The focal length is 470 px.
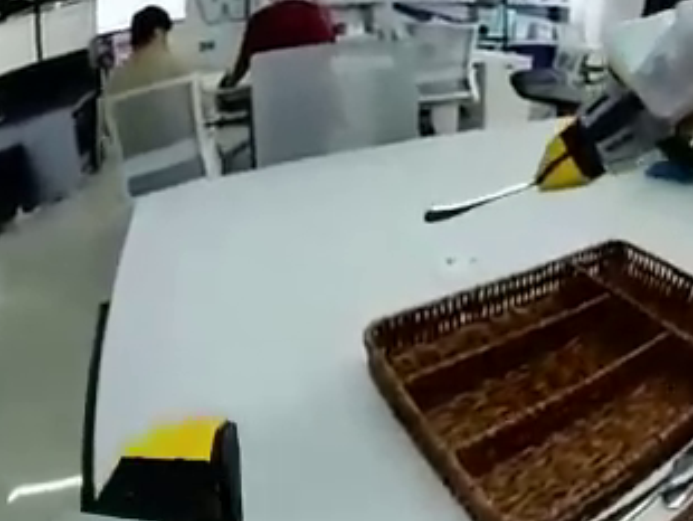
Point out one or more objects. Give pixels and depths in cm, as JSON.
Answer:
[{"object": "white table", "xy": [280, 276], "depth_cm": 64.5}]

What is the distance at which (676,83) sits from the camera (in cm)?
23.9

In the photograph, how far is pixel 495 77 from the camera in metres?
2.945

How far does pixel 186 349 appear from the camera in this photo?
522 mm

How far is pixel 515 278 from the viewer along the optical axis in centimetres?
49.5

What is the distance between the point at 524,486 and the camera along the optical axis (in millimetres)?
315

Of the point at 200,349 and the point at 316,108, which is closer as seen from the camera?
the point at 200,349

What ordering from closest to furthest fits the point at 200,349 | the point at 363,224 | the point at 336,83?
the point at 200,349, the point at 363,224, the point at 336,83

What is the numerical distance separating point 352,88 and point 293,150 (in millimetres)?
234

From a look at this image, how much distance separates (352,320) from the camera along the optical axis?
1.776ft

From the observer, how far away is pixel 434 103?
10.023 feet

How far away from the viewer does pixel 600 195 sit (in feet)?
2.501

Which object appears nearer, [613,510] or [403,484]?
[613,510]

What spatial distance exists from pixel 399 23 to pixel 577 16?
2471 millimetres

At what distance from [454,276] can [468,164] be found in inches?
17.72

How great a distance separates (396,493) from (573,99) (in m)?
2.002

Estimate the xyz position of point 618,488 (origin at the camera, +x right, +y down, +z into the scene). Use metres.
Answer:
(0.181, 0.176, 0.275)

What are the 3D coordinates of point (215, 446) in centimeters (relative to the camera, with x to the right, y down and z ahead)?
(-3.2, 4.1, 9.8)
